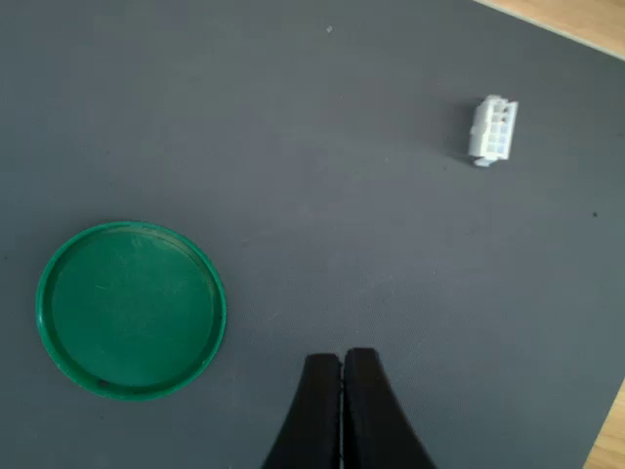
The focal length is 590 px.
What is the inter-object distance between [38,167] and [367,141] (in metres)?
0.155

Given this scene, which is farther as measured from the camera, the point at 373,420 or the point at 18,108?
the point at 18,108

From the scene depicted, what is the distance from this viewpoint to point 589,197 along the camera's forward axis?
28.4 centimetres

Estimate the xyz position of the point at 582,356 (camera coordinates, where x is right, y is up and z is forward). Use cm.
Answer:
(13.2, -6.0, 29.4)

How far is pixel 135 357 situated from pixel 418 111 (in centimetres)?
18.0

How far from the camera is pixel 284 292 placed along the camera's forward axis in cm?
28.9

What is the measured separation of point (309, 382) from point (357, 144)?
154 millimetres

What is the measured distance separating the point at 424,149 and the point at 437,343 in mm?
95

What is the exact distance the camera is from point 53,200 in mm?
282

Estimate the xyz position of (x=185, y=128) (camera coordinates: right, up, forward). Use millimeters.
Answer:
(-60, 50, 278)

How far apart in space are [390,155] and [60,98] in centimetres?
15.5

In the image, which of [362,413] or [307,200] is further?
[307,200]

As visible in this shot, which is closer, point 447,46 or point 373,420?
point 373,420

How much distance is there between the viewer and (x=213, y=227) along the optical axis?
0.284 metres

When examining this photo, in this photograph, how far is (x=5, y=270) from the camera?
28.6cm

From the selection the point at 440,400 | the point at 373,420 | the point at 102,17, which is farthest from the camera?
the point at 440,400

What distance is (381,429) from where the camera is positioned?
13.7cm

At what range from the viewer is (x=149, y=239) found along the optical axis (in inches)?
11.11

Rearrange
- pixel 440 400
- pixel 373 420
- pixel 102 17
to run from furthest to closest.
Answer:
1. pixel 440 400
2. pixel 102 17
3. pixel 373 420

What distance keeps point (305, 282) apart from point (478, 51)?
13.5 cm

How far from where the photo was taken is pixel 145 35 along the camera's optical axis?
0.897 feet

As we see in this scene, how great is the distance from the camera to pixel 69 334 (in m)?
0.288

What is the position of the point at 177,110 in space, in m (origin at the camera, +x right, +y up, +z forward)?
(-0.063, 0.058, 0.277)
